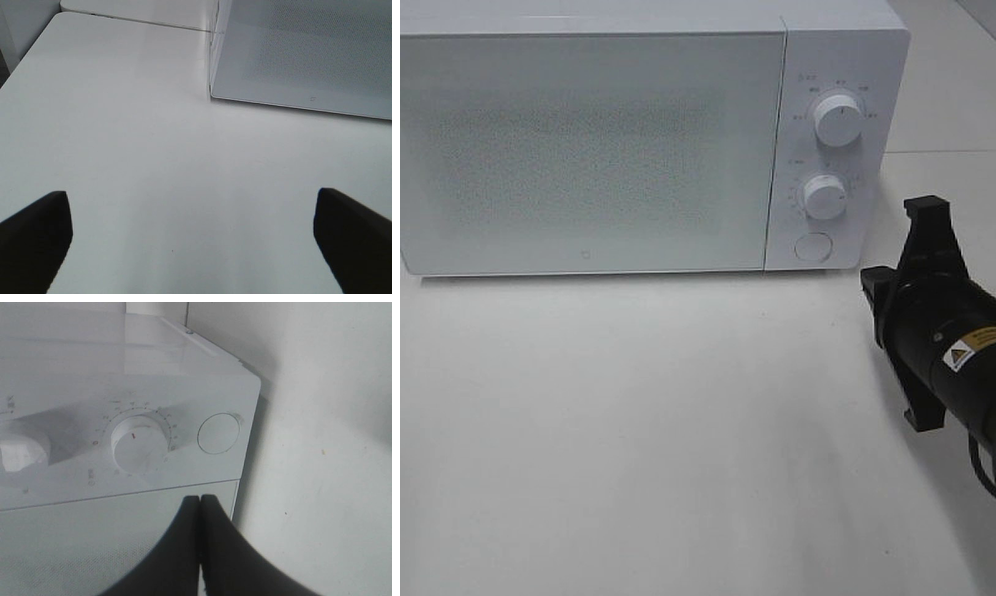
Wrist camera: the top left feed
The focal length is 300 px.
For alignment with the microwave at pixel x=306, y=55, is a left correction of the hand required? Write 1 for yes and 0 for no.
0
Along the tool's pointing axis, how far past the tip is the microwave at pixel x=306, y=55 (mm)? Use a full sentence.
The forward distance from the fingertips along the gripper's axis to the microwave at pixel x=306, y=55 is 337 mm.
